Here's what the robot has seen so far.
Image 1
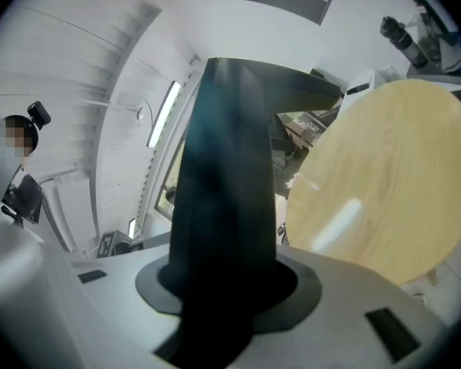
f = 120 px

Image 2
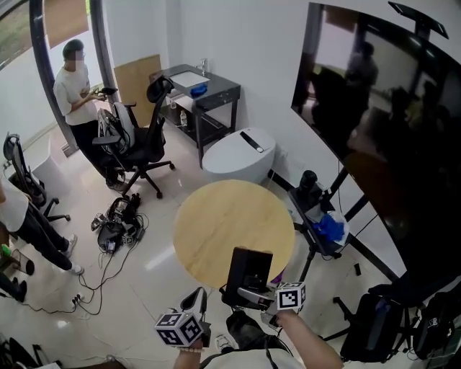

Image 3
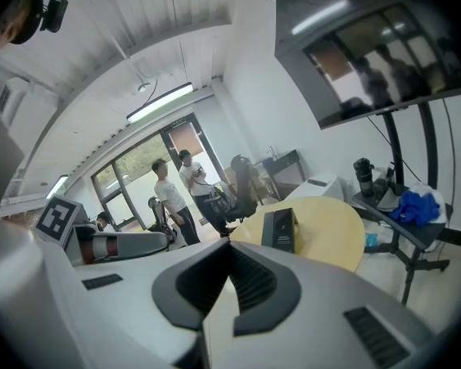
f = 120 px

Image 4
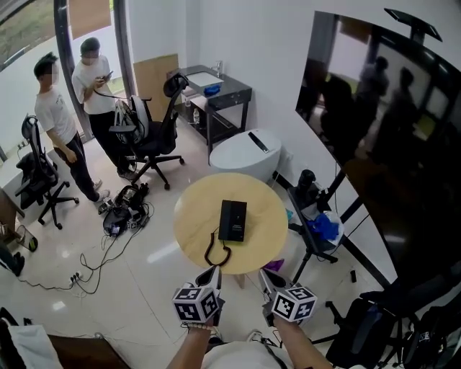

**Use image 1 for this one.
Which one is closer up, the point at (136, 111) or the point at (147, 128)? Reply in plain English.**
The nearer to the camera, of the point at (136, 111) and the point at (147, 128), is the point at (136, 111).

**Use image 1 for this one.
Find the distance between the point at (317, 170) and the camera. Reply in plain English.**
The distance between the lens and the point at (317, 170) is 0.37 m.

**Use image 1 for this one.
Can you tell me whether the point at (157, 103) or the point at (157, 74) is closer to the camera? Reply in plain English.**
Of the point at (157, 103) and the point at (157, 74), the lower depth value goes to the point at (157, 74).

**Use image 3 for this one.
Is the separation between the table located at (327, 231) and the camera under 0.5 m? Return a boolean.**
true

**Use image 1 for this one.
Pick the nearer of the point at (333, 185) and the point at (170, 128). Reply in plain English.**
From the camera's viewpoint, the closer of the point at (333, 185) and the point at (170, 128) is the point at (333, 185).

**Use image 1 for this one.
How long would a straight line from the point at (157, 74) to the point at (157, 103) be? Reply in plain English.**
The actual distance between the point at (157, 74) and the point at (157, 103) is close to 0.53 m.

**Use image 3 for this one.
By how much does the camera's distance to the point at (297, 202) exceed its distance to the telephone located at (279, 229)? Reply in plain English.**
The depth of the point at (297, 202) minus the depth of the telephone located at (279, 229) comes out to 0.20 m.

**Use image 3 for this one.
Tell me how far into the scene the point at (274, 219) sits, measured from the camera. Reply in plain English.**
The camera is separated from the point at (274, 219) by 0.44 m.

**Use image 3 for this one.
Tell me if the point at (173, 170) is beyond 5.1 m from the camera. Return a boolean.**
false

